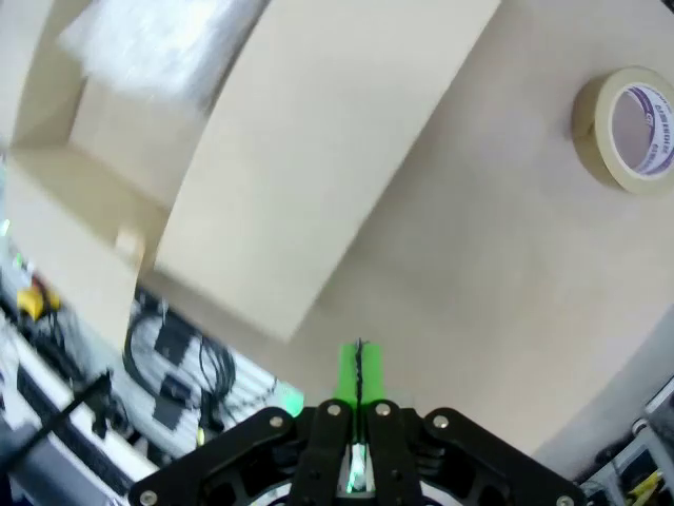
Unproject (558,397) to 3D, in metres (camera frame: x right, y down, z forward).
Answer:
(0.252, 0.155, 0.358)

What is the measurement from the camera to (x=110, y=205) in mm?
330

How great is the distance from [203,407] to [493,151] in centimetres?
61.0

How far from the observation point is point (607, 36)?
236 millimetres

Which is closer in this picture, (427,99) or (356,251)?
(427,99)

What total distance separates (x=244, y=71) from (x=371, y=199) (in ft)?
0.39

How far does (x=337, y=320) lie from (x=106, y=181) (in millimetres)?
297

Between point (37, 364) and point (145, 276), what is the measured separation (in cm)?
61.2

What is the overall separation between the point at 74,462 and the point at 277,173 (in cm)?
109.1

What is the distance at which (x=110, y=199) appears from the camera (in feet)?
1.10

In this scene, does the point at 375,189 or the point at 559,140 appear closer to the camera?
the point at 375,189

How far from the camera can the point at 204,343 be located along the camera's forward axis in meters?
0.59

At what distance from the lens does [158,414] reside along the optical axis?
68.3 centimetres

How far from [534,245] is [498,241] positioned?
0.118ft

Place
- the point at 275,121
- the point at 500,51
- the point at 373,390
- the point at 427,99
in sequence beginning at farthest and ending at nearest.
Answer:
1. the point at 500,51
2. the point at 275,121
3. the point at 427,99
4. the point at 373,390

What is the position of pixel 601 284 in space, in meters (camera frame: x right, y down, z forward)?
(0.264, 0.022, 0.311)

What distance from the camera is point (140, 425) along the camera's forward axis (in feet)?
2.39

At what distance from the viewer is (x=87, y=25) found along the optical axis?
0.739 feet

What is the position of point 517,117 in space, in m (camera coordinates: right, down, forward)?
(0.156, -0.125, 0.284)

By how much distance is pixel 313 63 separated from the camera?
0.692 ft

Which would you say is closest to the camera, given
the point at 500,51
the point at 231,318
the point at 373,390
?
the point at 373,390

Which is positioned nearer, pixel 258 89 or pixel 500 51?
pixel 258 89

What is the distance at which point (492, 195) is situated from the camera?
1.019ft
